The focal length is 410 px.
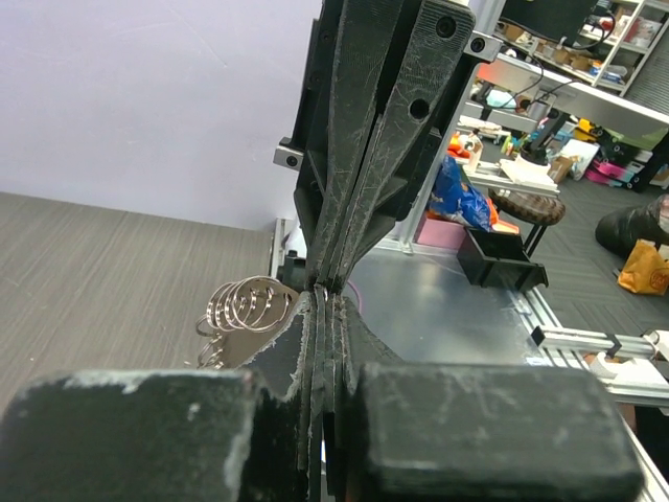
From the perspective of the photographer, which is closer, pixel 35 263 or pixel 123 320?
pixel 123 320

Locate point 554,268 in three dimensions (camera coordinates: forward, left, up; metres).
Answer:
(2.733, -1.469, -0.101)

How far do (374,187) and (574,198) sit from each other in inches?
174.69

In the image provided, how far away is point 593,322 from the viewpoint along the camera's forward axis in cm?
232.0

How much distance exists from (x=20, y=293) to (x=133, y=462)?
73.9 cm

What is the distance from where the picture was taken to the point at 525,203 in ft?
5.384

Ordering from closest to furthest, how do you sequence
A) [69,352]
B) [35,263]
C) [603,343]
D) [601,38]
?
[69,352] → [35,263] → [603,343] → [601,38]

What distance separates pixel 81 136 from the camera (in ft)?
2.515

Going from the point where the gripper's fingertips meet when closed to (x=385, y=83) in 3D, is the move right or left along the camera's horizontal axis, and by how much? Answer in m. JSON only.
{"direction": "right", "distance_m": 0.023}

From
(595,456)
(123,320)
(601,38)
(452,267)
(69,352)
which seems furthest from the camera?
(601,38)

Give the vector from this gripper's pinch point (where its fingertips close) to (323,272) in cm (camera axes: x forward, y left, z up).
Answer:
(0.0, 0.1, 1.1)

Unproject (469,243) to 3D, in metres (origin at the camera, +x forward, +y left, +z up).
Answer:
(0.894, -0.293, 0.022)

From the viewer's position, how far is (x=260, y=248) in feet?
2.710

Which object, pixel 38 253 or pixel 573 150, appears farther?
pixel 573 150

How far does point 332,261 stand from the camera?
0.494 feet

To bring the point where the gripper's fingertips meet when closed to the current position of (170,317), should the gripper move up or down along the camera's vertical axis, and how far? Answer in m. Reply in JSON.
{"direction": "down", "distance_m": 0.081}

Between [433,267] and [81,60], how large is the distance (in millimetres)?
772

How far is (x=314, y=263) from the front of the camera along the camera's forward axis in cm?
15.0

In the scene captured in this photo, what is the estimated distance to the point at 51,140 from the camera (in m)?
0.766

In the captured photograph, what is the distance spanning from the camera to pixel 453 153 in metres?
1.376

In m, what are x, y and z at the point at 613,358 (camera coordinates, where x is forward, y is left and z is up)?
(0.785, -0.537, -0.203)

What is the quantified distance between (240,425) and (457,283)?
878 millimetres

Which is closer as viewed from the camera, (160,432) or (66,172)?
(160,432)

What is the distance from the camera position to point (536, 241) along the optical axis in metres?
1.853

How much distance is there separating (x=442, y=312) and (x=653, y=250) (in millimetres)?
2676

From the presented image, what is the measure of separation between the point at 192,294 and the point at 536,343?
2.066 feet

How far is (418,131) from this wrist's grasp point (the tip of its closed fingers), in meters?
0.077
